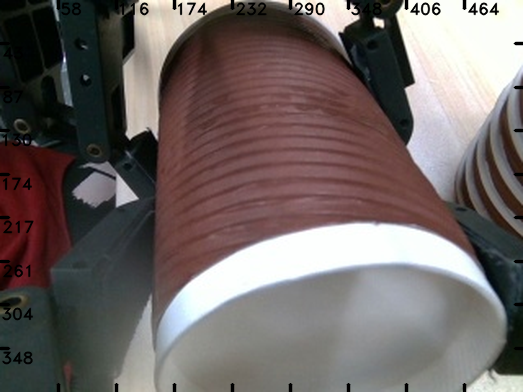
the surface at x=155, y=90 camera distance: 0.234 m
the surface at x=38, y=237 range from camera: 0.252 m
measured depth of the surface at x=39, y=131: 0.108 m
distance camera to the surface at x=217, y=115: 0.073 m
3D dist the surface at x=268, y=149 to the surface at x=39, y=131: 0.085 m
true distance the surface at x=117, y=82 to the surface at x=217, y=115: 0.053 m
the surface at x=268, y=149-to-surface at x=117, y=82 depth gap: 0.046 m
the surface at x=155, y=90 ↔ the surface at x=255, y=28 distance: 0.160 m
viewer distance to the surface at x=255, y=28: 0.092 m
